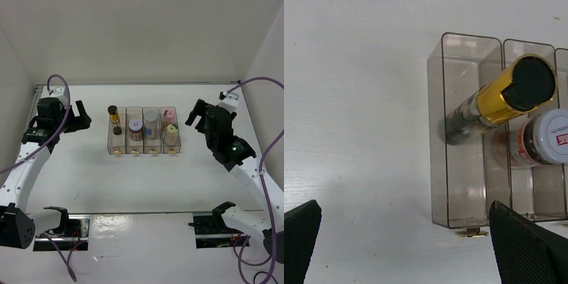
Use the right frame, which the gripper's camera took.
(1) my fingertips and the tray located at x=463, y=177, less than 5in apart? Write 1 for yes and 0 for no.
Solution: 0
